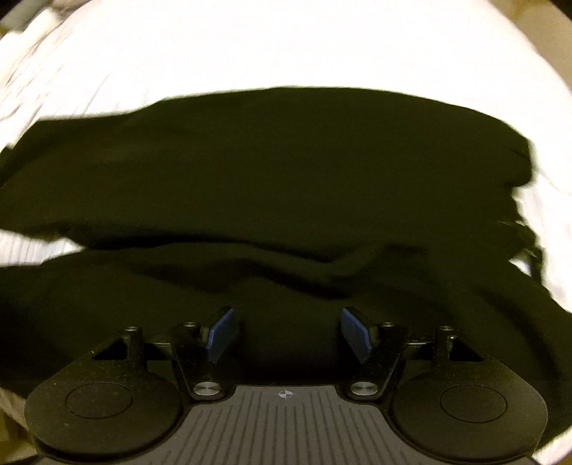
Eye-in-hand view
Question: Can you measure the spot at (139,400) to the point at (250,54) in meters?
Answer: 0.416

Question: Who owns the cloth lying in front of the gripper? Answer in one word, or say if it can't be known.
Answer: Unknown

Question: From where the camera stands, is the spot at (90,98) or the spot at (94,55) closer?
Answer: spot at (90,98)

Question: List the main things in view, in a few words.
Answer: Dark cloth, white surface, black gripper with blue-tipped fingers

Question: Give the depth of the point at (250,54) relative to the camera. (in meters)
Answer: 0.315

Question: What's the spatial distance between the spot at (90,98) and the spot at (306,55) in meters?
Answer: 0.365

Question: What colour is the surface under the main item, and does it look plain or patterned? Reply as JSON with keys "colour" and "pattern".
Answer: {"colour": "white", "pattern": "plain"}

